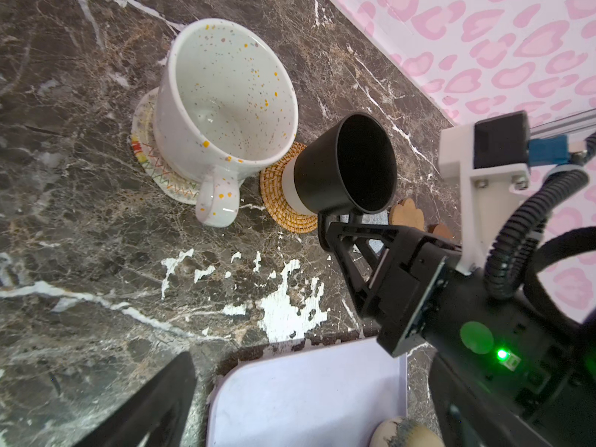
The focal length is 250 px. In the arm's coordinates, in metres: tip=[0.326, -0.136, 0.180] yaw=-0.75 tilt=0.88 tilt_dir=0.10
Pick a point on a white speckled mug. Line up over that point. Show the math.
White speckled mug: at (225, 105)
Spot straight below the gripper: (188, 308)
Gap right in the picture ≈ 0.015 m
Gap up in the picture ≈ 0.179 m
Picture right, in the arm's axes = (cos(yaw), sin(yaw)) = (cos(-0.75), sin(-0.75)) = (0.732, -0.682)
Picture up, in the arm's axes = (-sin(yaw), cos(yaw)) = (0.682, 0.732)
Move = gap right × picture right + gap up × picture up = 0.015 × (0.732, -0.682) + 0.179 × (0.682, 0.732) = (0.133, 0.121) m
New position = tip + move = (0.326, -0.136) + (0.133, 0.121) = (0.459, -0.015) m
Length of the move = √(0.133² + 0.121²) = 0.180 m
Lined up already (within 0.02 m)? 0.180 ≥ 0.02, so no
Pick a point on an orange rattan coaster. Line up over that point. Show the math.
Orange rattan coaster: at (282, 209)
Spot straight below the gripper: (188, 308)
Gap right in the picture ≈ 0.093 m
Gap up in the picture ≈ 0.095 m
Picture right, in the arm's axes = (cos(yaw), sin(yaw)) = (cos(-0.75), sin(-0.75)) = (0.732, -0.682)
Picture up, in the arm's axes = (-sin(yaw), cos(yaw)) = (0.682, 0.732)
Move = gap right × picture right + gap up × picture up = 0.093 × (0.732, -0.682) + 0.095 × (0.682, 0.732) = (0.133, 0.006) m
New position = tip + move = (0.326, -0.136) + (0.133, 0.006) = (0.459, -0.130) m
Length of the move = √(0.133² + 0.006²) = 0.133 m
Lined up already (within 0.02 m)? 0.133 ≥ 0.02, so no
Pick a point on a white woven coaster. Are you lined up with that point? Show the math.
White woven coaster: at (146, 155)
Spot straight below the gripper: (188, 308)
Gap right in the picture ≈ -0.042 m
Gap up in the picture ≈ 0.122 m
Picture right, in the arm's axes = (cos(yaw), sin(yaw)) = (cos(-0.75), sin(-0.75)) = (0.732, -0.682)
Picture up, in the arm's axes = (-sin(yaw), cos(yaw)) = (0.682, 0.732)
Move = gap right × picture right + gap up × picture up = -0.042 × (0.732, -0.682) + 0.122 × (0.682, 0.732) = (0.052, 0.118) m
New position = tip + move = (0.326, -0.136) + (0.052, 0.118) = (0.378, -0.018) m
Length of the move = √(0.052² + 0.118²) = 0.129 m
Lined up (within 0.02 m)? 0.129 ≥ 0.02, so no
